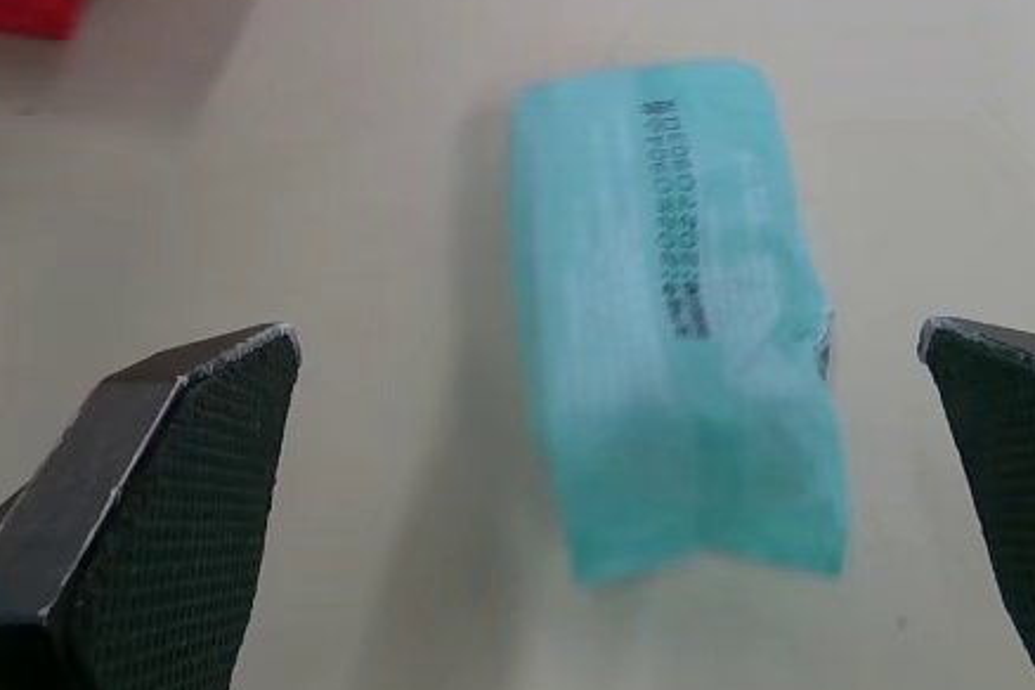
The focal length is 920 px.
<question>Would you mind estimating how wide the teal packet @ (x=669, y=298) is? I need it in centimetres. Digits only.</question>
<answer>4.9</answer>
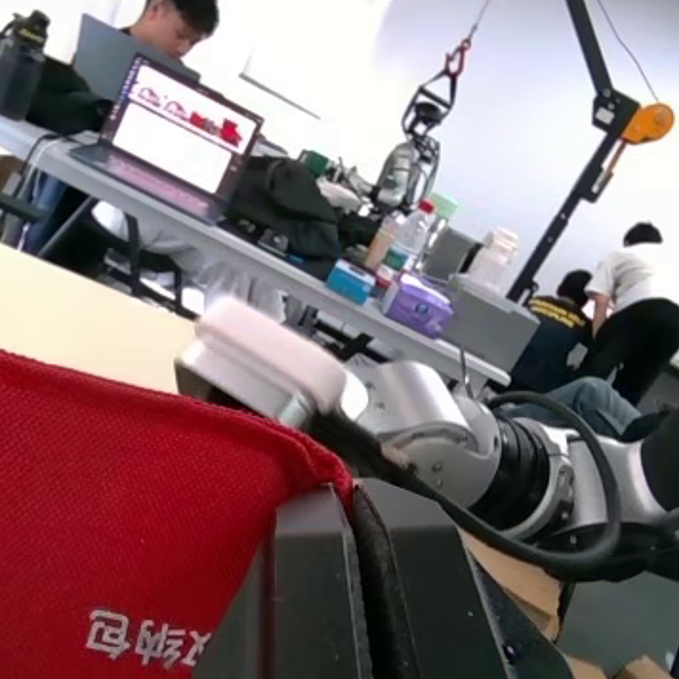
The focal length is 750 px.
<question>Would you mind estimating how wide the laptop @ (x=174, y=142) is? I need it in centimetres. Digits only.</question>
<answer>27.2</answer>
